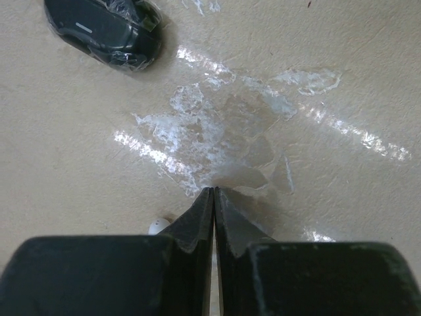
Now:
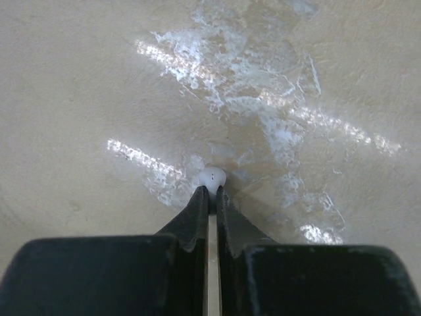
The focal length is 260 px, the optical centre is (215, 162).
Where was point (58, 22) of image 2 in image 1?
[43, 93]
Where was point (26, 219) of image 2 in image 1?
hidden
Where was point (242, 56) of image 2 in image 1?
[218, 147]
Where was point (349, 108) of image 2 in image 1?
[319, 207]
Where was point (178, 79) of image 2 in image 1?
[156, 162]
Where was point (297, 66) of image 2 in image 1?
[271, 163]
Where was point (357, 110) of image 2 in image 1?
[327, 210]
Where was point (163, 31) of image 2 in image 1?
[143, 114]
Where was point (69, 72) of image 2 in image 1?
[53, 142]
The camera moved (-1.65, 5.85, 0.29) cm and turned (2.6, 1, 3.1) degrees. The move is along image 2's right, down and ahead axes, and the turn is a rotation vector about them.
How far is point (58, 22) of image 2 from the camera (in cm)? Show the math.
Match in image 1: (43, 93)
Lens distortion: small
Without the rotation = (43, 93) rotated by (-2.6, -1, -3.1) degrees = (35, 114)
Shift in y = 114 - 22 = 92 px
Pixels from centre = 114 - 162 = -48 px
Depth = (focal length · move down - pixels from centre · move ahead) / shift = (260 · 5.85 - (-48) · 0.29) / 92 = (1521 - (-13.92)) / 92 = 1534.92 / 92 = 16.7 cm
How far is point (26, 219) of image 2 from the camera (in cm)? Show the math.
Match in image 1: hidden, so can't triangulate
Estimated depth ≈ 18.8 cm
